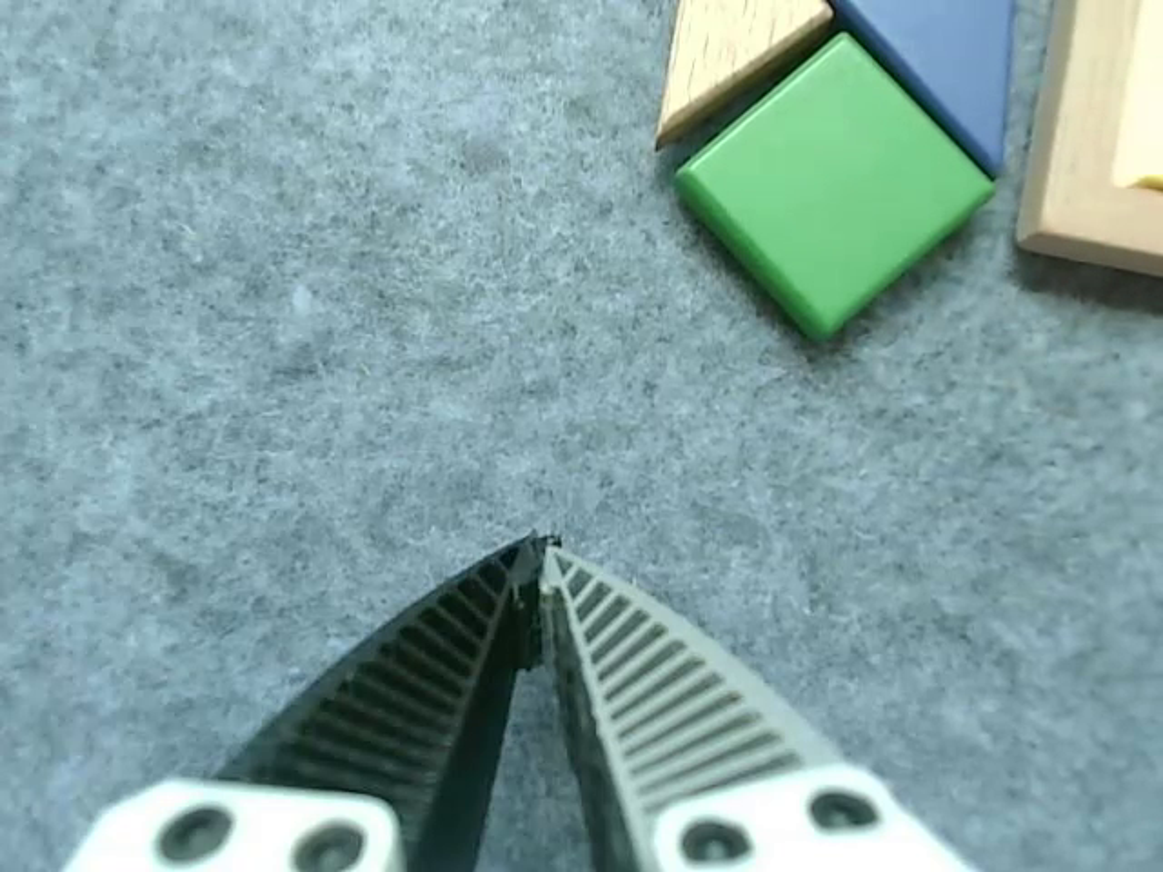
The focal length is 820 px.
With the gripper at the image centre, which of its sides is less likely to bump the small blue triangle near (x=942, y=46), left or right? left
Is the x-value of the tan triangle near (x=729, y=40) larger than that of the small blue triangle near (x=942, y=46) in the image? no
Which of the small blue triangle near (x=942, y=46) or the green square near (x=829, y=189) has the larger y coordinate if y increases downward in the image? the green square
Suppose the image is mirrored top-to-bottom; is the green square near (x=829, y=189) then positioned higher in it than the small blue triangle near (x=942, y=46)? yes
